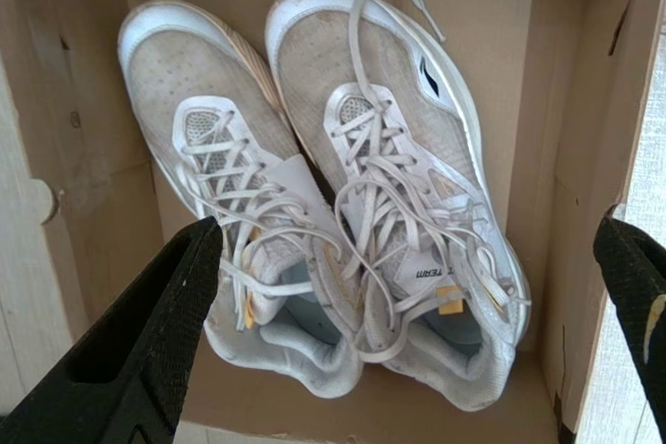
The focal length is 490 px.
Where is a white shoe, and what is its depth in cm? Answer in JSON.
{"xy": [286, 318], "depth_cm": 32.0}
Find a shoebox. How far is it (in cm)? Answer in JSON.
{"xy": [552, 31], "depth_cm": 32.5}
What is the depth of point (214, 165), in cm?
32.1
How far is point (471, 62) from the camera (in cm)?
33.9
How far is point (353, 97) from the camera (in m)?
0.30
